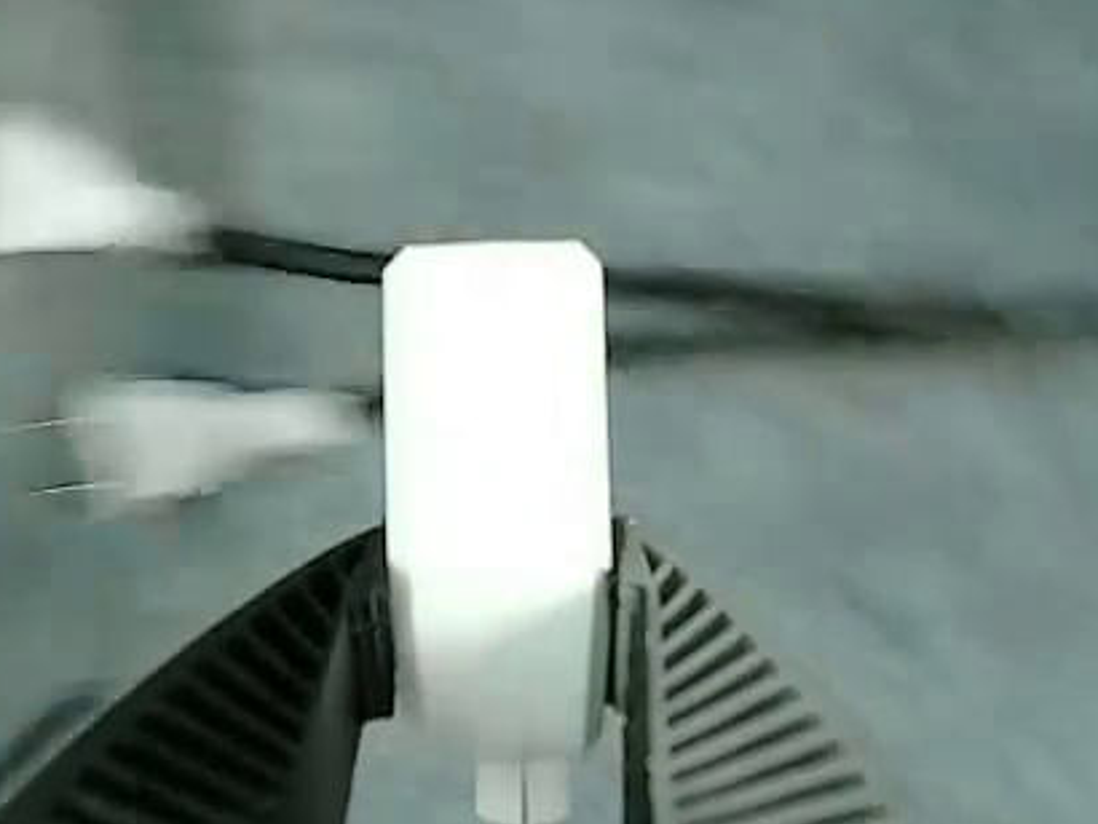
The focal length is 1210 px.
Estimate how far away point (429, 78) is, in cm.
18.8
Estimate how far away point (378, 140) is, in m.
0.192
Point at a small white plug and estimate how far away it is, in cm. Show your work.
Pixel: (12, 180)
Edge pixels: (54, 119), (58, 250)
Apparent size = √((58 − 54)² + (250 − 119)²) = 131 px
Actual size ≈ 2.1 cm
Depth = focal length × actual size ÷ apparent size = 1210 × 2.1 ÷ 131 = 19.4 cm
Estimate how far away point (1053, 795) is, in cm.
23.6
